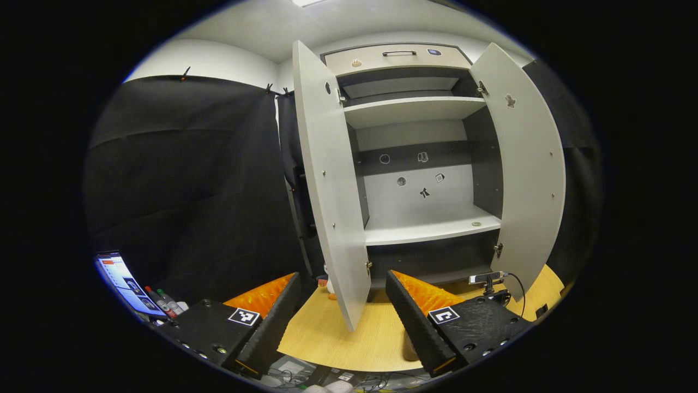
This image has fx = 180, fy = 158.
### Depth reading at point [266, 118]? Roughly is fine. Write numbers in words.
ninety-one centimetres

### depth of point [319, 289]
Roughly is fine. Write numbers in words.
seventy-five centimetres

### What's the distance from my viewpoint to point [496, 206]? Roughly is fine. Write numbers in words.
forty-five centimetres

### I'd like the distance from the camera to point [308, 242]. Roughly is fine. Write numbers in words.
one hundred twenty-one centimetres

